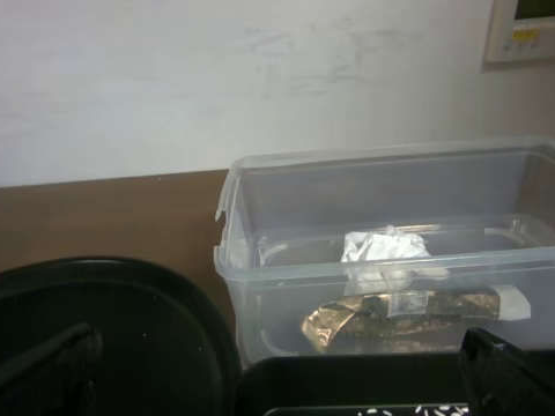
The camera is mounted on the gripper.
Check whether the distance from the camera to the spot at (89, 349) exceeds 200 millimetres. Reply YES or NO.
NO.
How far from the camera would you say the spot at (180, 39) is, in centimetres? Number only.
53.1
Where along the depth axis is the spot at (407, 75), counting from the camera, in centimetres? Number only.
56.3
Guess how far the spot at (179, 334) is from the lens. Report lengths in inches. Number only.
12.4
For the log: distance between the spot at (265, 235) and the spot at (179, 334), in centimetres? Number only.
14.9
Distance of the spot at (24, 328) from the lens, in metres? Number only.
0.337
